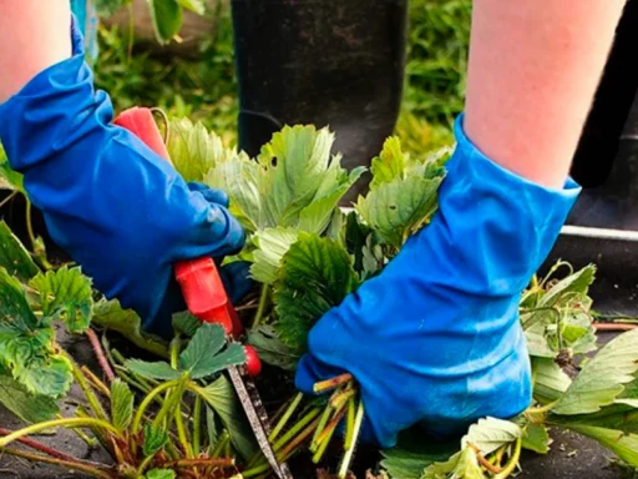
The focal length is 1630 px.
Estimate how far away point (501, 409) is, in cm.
85.1
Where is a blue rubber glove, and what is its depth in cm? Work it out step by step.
Location: (445, 307)
Opposite edges: (363, 439), (525, 180)
Size in the image = sqrt((525 - 363)^2 + (439 - 180)^2) = 305 px
True size ≈ 15.4 cm
Distance = focal length * true size / size in the image = 1630 * 15.4 / 305 = 82.3 cm
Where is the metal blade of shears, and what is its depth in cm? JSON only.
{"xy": [258, 422], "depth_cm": 83.1}
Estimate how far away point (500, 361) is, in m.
0.84
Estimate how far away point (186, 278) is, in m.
0.88
